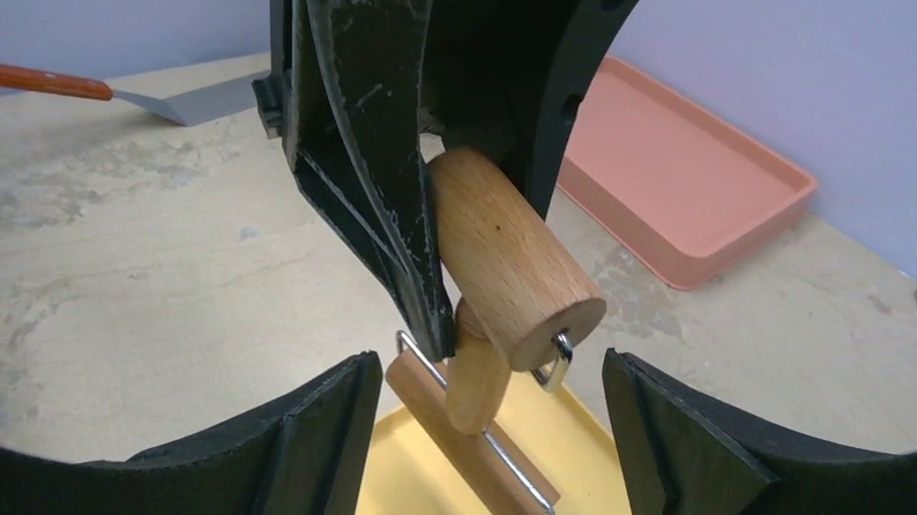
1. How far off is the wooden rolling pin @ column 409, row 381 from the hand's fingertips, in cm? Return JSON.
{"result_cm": 11.0}
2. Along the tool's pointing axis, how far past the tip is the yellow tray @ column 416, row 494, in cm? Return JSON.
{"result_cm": 2.1}
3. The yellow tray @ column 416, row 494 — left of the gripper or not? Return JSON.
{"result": true}
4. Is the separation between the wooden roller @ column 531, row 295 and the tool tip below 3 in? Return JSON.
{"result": true}
